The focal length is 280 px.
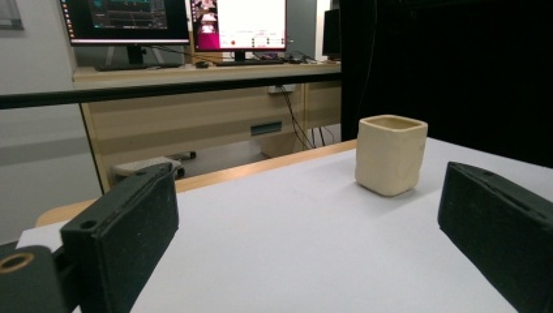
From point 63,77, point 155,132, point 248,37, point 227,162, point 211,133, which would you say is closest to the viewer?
point 63,77

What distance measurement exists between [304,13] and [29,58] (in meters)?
2.522

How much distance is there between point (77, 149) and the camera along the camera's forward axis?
1.239m

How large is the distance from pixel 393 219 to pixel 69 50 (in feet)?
5.027

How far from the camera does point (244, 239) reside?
344mm

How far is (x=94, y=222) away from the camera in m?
0.060

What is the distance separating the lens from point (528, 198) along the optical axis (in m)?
0.068

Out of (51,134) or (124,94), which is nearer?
(124,94)

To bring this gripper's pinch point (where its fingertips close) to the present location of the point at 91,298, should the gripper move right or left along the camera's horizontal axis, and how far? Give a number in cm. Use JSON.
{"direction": "left", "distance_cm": 4.8}

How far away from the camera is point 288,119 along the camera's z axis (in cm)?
178.8

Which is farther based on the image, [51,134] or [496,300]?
[51,134]

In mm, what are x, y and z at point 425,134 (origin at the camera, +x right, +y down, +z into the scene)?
(221, -32, 419)

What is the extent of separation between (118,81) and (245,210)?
107.9 cm

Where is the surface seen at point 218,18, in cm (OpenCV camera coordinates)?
(-35.8, -84.3, 172.7)

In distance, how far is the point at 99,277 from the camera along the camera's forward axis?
58 mm

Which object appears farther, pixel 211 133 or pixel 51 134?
pixel 211 133

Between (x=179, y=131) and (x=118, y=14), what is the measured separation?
27.73 inches

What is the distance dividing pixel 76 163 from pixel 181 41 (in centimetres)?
91.7

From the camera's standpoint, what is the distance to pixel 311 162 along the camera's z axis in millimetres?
575

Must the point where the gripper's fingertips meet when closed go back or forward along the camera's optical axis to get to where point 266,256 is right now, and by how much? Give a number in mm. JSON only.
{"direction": "forward", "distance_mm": 202}

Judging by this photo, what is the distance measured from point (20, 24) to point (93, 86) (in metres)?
0.292

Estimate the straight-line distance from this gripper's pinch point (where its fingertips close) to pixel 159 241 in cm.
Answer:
5.6

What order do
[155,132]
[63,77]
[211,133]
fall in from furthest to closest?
1. [211,133]
2. [155,132]
3. [63,77]

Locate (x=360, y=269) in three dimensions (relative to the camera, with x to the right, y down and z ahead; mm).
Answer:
(87, 117, 293)

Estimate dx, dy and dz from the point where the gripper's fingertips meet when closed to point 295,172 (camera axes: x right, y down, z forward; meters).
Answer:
(0.025, 0.023, 0.412)

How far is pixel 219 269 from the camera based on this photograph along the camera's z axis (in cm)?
29.6

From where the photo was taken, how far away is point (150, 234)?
7.7 centimetres
